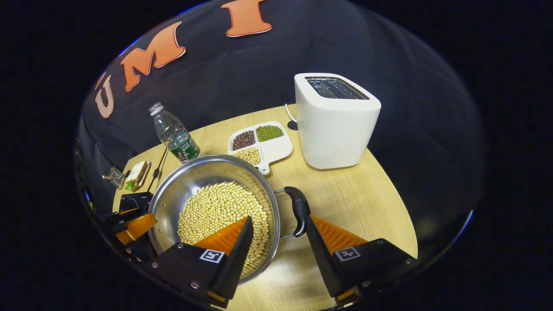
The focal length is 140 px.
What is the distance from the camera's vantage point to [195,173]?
26.5 cm

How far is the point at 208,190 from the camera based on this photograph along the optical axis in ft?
0.903

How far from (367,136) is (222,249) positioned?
25.9cm

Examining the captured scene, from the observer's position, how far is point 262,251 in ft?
0.587

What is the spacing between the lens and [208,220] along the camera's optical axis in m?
0.234

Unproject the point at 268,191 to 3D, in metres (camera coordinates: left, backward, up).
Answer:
(0.008, -0.185, -0.034)

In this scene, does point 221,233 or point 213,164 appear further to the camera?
point 213,164

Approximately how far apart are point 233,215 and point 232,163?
104 millimetres

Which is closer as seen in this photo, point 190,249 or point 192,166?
point 190,249

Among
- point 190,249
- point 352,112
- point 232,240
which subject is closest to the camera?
point 190,249

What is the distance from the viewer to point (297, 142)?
1.135 feet

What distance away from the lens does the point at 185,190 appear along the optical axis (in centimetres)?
26.6

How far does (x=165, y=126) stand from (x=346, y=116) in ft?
1.048

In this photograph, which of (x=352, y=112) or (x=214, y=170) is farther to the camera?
(x=214, y=170)

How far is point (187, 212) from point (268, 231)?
0.182 metres

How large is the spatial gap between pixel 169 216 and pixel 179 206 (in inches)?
1.53

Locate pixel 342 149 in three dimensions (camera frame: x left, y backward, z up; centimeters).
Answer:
(-12.0, -22.8, 3.9)

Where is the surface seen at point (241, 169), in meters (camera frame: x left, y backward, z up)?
(0.055, -0.236, -0.001)

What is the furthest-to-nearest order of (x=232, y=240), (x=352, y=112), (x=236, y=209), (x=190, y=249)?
(x=236, y=209)
(x=352, y=112)
(x=232, y=240)
(x=190, y=249)

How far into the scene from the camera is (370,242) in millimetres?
68

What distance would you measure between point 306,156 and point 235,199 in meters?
0.164

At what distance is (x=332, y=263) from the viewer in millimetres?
62

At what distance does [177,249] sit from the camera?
63 mm
